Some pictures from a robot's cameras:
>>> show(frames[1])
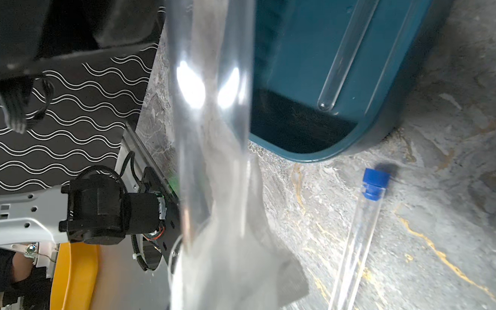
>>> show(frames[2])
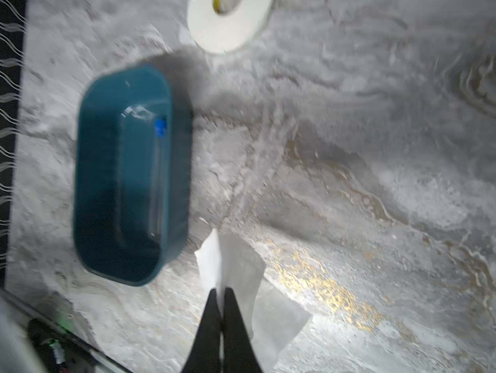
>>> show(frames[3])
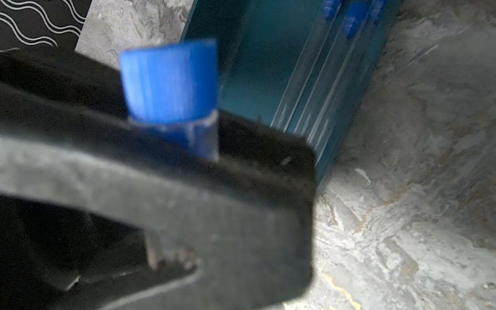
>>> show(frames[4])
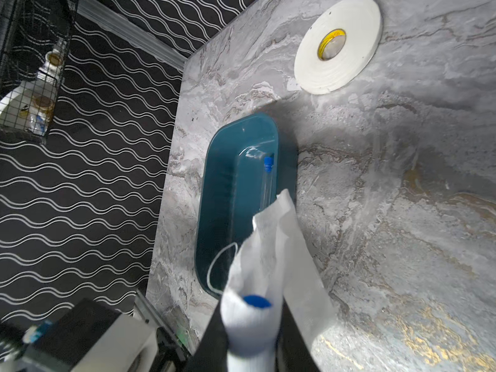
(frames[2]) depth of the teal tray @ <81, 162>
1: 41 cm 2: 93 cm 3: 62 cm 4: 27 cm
4
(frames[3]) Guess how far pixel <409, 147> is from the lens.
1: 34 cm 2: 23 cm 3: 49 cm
2
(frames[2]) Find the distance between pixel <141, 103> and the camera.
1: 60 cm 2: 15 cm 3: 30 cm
3
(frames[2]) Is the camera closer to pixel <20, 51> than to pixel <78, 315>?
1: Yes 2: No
2
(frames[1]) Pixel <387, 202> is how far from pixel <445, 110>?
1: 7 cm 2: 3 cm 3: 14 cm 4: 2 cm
1
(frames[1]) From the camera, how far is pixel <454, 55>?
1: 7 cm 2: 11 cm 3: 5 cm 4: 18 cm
4
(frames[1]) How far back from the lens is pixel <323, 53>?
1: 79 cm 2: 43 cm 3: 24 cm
3
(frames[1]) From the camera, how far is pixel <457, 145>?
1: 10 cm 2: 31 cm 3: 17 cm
3
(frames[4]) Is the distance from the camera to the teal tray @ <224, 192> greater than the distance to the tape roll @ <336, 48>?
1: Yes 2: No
1
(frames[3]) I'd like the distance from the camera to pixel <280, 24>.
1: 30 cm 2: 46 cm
1
